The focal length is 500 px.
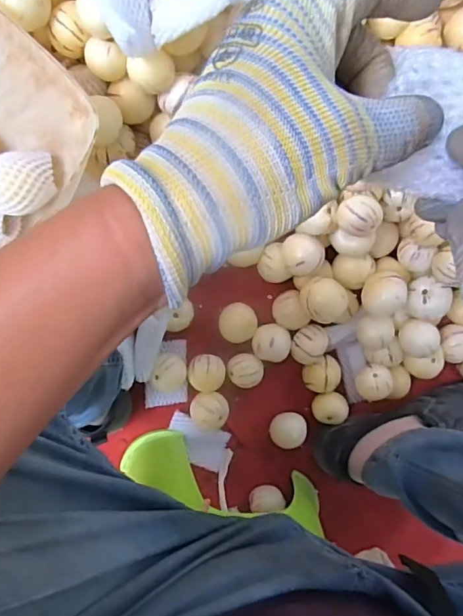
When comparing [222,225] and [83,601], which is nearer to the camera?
[222,225]

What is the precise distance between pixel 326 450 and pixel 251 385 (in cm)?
14.1

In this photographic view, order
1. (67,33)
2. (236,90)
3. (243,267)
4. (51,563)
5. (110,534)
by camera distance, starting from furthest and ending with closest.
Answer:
1. (243,267)
2. (67,33)
3. (110,534)
4. (51,563)
5. (236,90)

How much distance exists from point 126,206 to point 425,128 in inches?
4.80

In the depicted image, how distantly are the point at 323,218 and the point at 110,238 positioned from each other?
0.480 meters

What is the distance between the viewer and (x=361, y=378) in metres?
0.673

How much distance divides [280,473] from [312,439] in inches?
2.91

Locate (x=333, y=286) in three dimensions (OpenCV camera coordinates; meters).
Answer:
(0.128, -0.028, 0.632)

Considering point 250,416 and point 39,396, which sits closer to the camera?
point 39,396

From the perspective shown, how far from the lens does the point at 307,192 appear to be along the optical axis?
168 mm

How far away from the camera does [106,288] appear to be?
0.536ft

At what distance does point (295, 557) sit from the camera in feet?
1.118

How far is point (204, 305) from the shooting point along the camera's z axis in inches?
27.22

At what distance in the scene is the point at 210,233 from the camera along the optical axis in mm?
165

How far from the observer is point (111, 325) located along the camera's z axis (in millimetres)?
175

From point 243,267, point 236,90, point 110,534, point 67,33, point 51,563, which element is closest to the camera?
point 236,90

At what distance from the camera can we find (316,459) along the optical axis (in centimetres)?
71.4

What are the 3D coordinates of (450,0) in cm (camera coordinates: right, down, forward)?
(24.5, -34.5, 55.4)

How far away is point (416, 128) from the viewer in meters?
0.189

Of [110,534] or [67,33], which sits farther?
[67,33]

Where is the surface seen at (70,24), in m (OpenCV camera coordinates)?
(-0.167, -0.295, 0.503)

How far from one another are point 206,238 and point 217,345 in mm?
543

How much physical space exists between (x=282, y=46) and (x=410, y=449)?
0.530 metres
